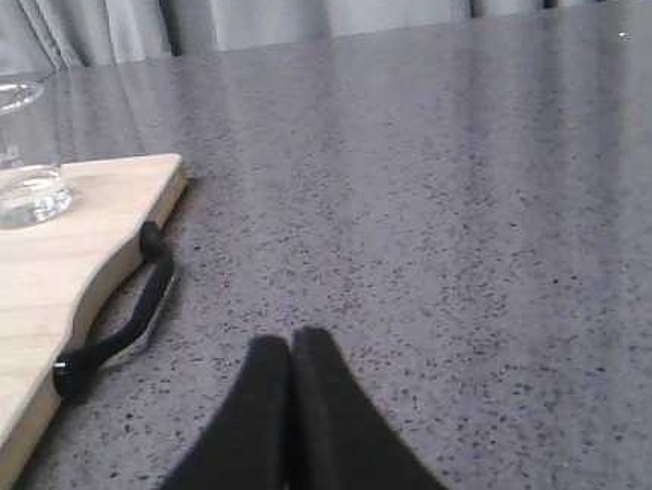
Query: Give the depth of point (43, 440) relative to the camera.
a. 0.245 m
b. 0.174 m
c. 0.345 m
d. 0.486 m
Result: a
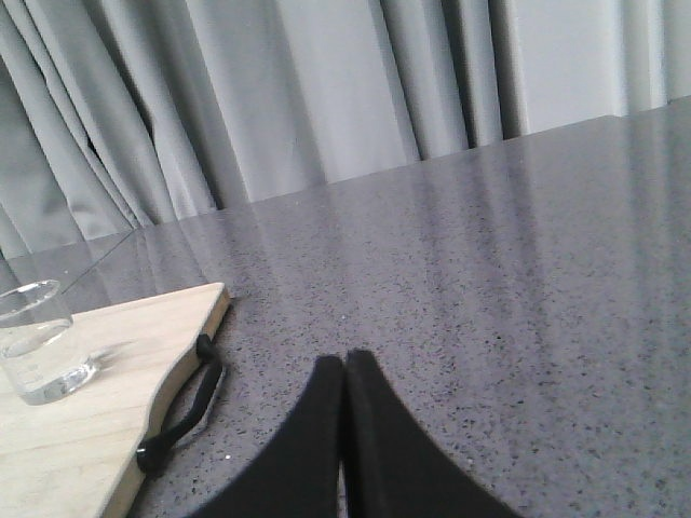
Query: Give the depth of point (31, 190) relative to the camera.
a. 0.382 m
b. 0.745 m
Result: b
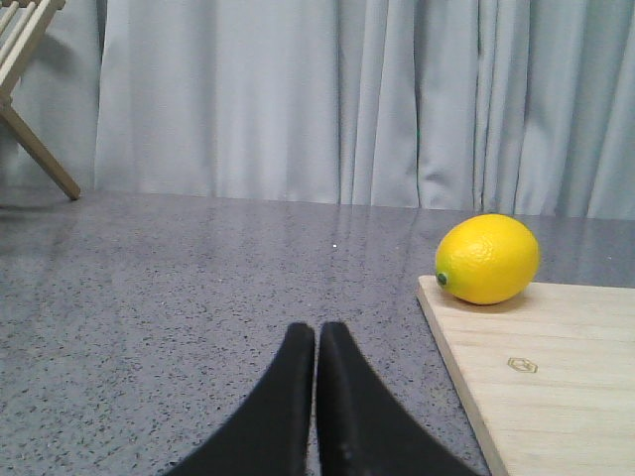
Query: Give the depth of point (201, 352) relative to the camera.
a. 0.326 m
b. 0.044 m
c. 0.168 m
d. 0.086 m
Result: a
